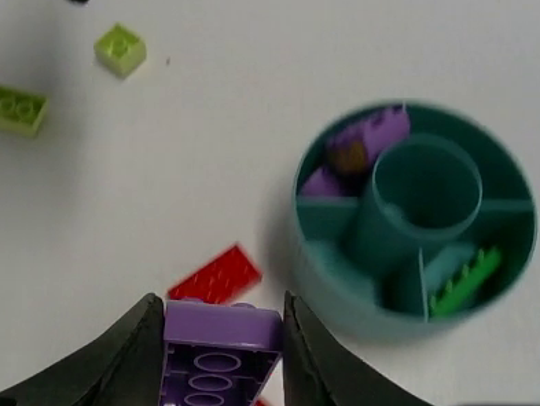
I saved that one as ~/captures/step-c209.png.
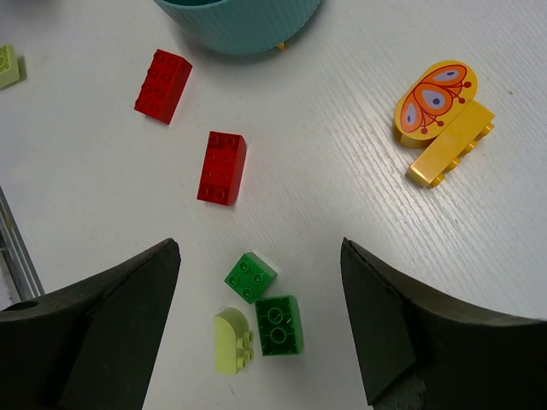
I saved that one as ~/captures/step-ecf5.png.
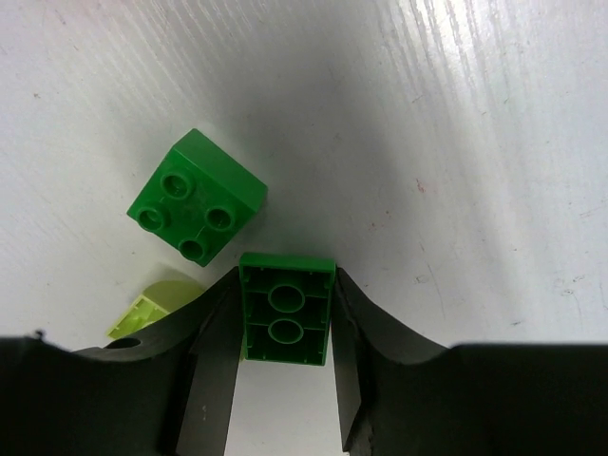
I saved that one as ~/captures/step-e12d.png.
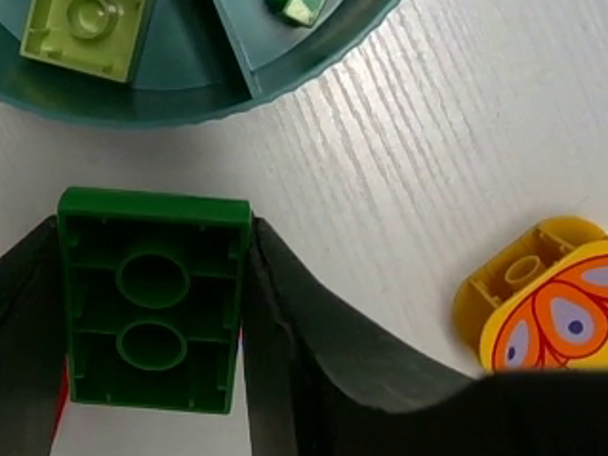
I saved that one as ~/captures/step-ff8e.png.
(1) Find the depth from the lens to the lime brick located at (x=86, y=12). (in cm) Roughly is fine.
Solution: Roughly 20 cm
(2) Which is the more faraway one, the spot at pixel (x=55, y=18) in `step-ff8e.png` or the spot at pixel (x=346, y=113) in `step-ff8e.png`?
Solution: The spot at pixel (x=346, y=113) in `step-ff8e.png`
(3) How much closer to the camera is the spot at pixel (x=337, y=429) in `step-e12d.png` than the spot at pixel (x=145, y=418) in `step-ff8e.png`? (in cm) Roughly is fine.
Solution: 8 cm
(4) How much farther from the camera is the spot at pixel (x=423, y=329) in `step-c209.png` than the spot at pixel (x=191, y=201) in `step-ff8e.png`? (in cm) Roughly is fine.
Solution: 18 cm
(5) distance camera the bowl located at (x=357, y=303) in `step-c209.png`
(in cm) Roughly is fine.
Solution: Roughly 30 cm
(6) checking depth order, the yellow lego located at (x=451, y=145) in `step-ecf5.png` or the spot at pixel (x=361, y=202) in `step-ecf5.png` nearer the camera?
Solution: The yellow lego located at (x=451, y=145) in `step-ecf5.png`
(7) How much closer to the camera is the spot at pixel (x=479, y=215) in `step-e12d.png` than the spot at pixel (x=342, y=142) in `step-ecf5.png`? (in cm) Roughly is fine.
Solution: 16 cm
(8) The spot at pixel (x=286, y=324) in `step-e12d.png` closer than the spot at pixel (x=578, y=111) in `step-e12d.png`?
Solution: No
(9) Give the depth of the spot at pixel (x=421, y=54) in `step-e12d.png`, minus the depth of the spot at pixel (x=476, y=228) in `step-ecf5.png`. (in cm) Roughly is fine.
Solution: -15 cm
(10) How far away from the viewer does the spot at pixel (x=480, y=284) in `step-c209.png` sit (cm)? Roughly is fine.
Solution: Roughly 36 cm
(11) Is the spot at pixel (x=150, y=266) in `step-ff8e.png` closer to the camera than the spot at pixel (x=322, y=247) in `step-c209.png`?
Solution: Yes
